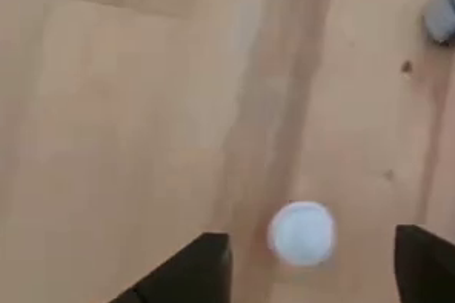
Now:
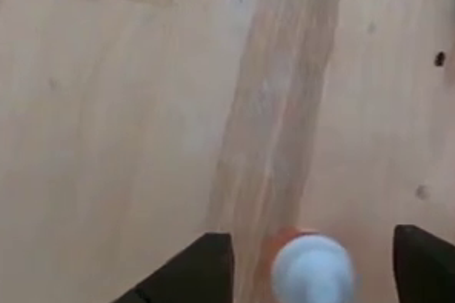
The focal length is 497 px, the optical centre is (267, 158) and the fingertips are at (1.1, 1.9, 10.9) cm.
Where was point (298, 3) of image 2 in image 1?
[293, 22]
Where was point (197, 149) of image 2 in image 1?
[210, 142]
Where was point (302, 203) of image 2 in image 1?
[295, 186]
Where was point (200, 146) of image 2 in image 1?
[213, 140]
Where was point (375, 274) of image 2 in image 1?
[354, 238]
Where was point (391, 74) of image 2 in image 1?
[367, 80]
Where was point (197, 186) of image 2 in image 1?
[209, 172]
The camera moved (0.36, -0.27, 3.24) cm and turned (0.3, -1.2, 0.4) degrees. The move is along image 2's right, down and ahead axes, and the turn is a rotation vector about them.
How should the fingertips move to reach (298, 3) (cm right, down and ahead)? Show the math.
Same point in image 1: (293, 22)
Lens distortion: small
Corrected for the turn = (293, 22) rotated by (-0.3, 1.2, -0.4) degrees = (302, 24)
Shift in y = 24 - 3 = 21 px
Pixels from centre = 24 - 158 = -134 px
Depth = (focal length × move down - pixels from centre × move ahead) / shift = (497 × (-0.27) - (-134) × 3.24) / 21 = (-134.19 - (-434.16)) / 21 = 299.97 / 21 = 14.3 cm
Right of the camera = (x - centre x) × depth / focal length = (298 - 267) × 14.3 / 497 = 0.9 cm
Down from the camera = (y - centre y) × depth / focal length = (3 - 158) × 14.3 / 497 = -4.5 cm
From the fingertips = (right, down, depth) - fingertips = (0.9, -4.5, 14.3) - (1.1, 1.9, 10.9) = (-0.2, -6.4, 3.4) cm
Between the fingers? no
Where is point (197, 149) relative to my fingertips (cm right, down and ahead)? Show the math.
Same point in image 1: (210, 142)
Lens distortion: small
Corrected for the turn = (210, 142) rotated by (-0.3, 1.2, -0.4) degrees = (220, 145)
Shift in x = 220 - 197 = 23 px
Pixels from centre = 220 - 267 = -47 px
Depth = (focal length × move right - pixels from centre × move ahead) / shift = (497 × 0.36 - (-47) × 3.24) / 23 = (178.92 - (-152.28)) / 23 = 331.2 / 23 = 14.4 cm
Right of the camera = (x - centre x) × depth / focal length = (197 - 267) × 14.4 / 497 = -2.0 cm
Down from the camera = (y - centre y) × depth / focal length = (149 - 158) × 14.4 / 497 = -0.3 cm
From the fingertips = (right, down, depth) - fingertips = (-2.0, -0.3, 14.4) - (1.1, 1.9, 10.9) = (-3.1, -2.2, 3.5) cm
Between the fingers? no
